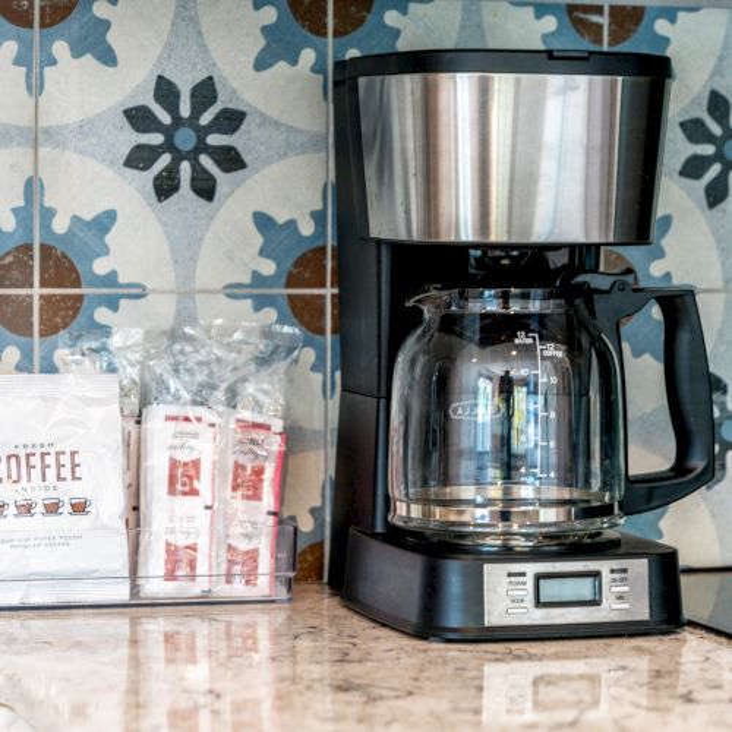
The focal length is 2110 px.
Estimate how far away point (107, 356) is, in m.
1.340
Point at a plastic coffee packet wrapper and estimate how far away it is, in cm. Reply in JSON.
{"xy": [237, 451], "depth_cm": 132.1}
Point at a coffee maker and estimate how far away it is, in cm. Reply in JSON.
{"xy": [501, 346], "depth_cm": 122.9}
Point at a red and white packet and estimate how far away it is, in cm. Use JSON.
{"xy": [177, 501], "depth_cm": 129.5}
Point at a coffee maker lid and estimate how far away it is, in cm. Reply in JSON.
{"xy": [507, 62], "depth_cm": 118.1}
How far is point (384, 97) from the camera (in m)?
1.214
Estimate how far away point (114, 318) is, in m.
1.357
